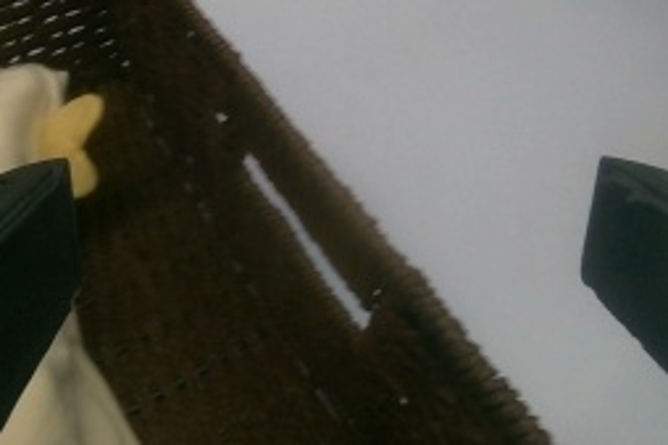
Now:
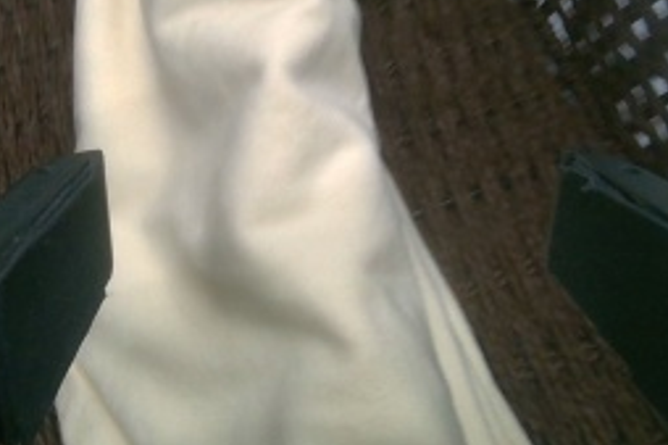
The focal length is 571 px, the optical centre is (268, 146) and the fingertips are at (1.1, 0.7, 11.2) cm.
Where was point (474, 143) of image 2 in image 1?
[177, 340]
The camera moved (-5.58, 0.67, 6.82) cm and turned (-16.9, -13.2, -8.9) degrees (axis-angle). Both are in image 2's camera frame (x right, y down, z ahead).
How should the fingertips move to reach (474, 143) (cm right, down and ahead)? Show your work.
Same point in image 1: (177, 340)
Lens distortion: small
With the camera's turn undone = (177, 340) rotated by (16.9, 13.2, 8.9) degrees = (297, 158)
Disparity in x = 297 - 474 = -177 px
Pixels from centre = 297 - 268 = 29 px
Depth = (focal length * move right - pixels from centre * move ahead) / disparity = (571 * (-5.58) - 29 * 6.82) / (-177) = (-3186.18 - 197.78) / (-177) = -3383.96 / (-177) = 19.1 cm
Right of the camera = (x - centre x) * depth / focal length = (474 - 268) * 19.1 / 571 = 6.9 cm
Down from the camera = (y - centre y) * depth / focal length = (143 - 146) * 19.1 / 571 = -0.1 cm
From the fingertips = (right, down, depth) - fingertips = (6.9, -0.1, 19.1) - (1.1, 0.7, 11.2) = (5.8, -0.8, 7.9) cm
Between the fingers? no
